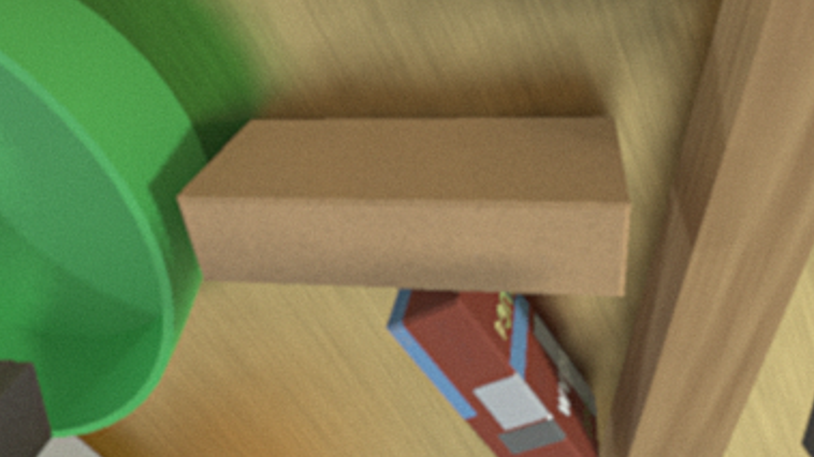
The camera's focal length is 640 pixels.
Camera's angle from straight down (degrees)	37
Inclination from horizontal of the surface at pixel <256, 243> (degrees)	0
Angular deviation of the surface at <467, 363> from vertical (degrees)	90
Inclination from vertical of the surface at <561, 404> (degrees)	0
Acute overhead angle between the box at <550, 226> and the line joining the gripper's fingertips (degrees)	6
